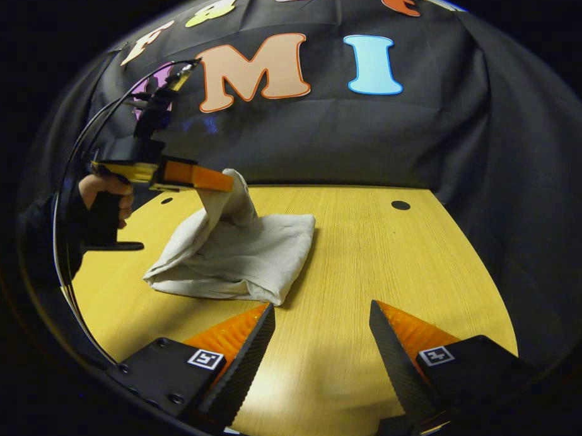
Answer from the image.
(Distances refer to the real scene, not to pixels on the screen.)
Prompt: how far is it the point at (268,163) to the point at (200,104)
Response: 13.0 inches

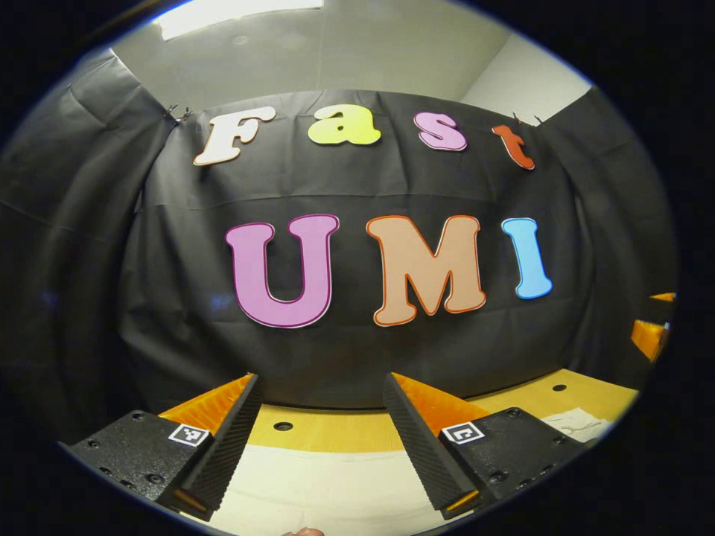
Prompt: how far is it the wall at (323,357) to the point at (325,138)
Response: 32.5 inches

